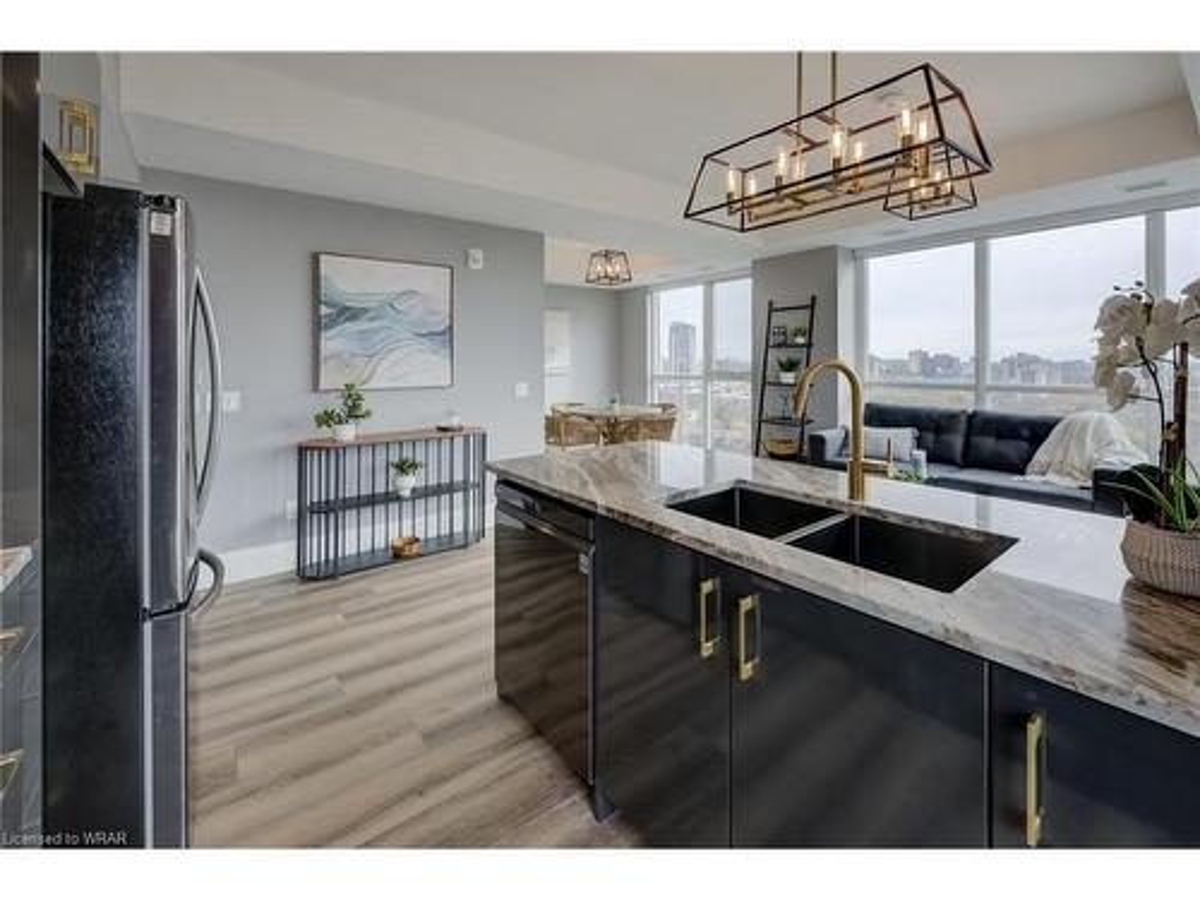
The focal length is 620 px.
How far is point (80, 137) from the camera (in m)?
1.71
